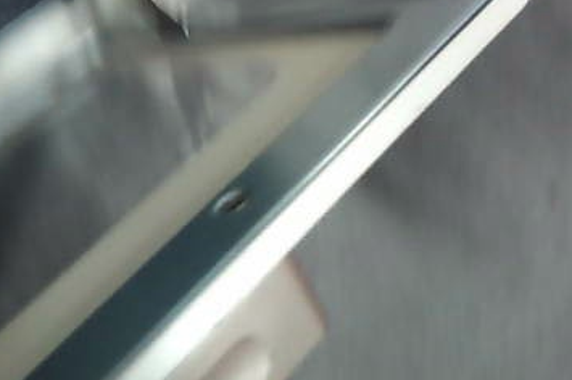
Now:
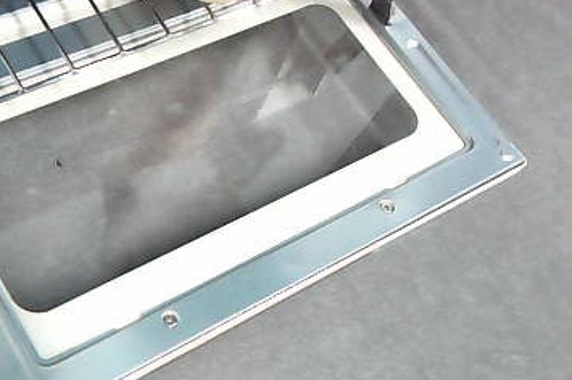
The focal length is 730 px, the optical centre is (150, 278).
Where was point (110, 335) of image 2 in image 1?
out of view
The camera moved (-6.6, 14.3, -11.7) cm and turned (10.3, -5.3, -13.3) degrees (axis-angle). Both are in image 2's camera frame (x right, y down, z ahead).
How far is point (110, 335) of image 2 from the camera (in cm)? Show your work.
Same point in image 1: out of view, so can't triangulate
Depth ~ 29.0 cm
